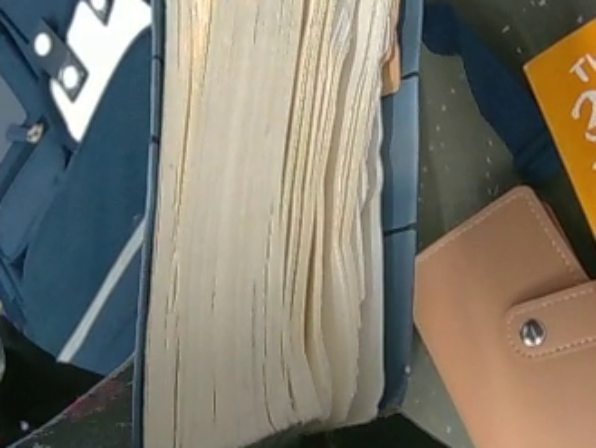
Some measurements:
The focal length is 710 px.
Say the depth of the surface at <504, 194>. Give it in centimetres. Reply in plain English.
The z-distance from the camera to the surface at <504, 194> is 29.8 centimetres.

Say the depth of the surface at <466, 205>. Give it in centimetres. Reply in plain English.
The z-distance from the camera to the surface at <466, 205> is 31.0 centimetres.

Say the depth of the surface at <165, 407>. Give it in centimetres. Reply in plain English.
The z-distance from the camera to the surface at <165, 407> is 8.2 centimetres.

